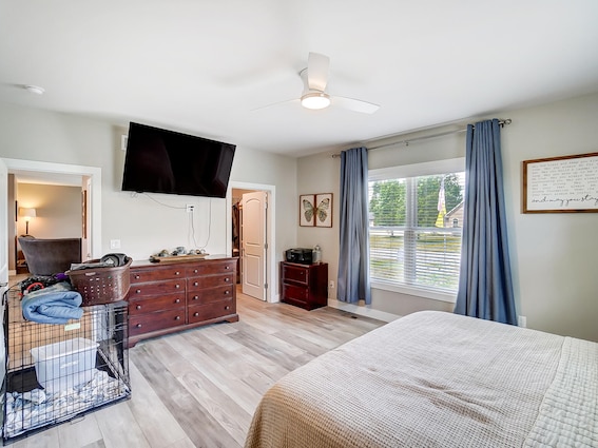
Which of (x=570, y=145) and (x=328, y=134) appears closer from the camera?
(x=570, y=145)

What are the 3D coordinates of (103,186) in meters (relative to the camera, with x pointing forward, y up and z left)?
(3.52, 0.44, 2.28)

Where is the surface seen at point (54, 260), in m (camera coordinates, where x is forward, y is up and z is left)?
(5.34, -0.65, 4.33)

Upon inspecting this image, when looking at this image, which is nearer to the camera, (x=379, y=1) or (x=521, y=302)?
(x=379, y=1)

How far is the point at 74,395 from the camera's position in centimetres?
231

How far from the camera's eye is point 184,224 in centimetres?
418

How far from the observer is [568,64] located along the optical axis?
2208mm

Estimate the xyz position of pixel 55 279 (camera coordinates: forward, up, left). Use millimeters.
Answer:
(2168, -401, 1749)

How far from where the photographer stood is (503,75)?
237 cm

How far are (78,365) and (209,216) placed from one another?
2.43 meters

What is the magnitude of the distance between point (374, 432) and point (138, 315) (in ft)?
10.3

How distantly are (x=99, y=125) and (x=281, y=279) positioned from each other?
339 cm

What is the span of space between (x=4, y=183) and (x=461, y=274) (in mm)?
4599

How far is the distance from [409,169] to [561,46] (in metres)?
2.03

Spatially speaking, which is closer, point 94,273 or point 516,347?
point 516,347

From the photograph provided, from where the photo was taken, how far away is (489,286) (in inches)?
124

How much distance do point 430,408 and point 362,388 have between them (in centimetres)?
27

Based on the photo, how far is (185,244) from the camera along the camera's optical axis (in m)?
4.20

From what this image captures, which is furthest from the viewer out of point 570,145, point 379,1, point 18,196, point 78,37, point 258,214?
point 18,196

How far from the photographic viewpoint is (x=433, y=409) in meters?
1.14

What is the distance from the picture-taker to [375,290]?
14.2 ft

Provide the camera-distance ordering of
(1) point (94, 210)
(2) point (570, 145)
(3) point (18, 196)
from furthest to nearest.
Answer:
(3) point (18, 196), (1) point (94, 210), (2) point (570, 145)

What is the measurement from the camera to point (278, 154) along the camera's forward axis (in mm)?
5236
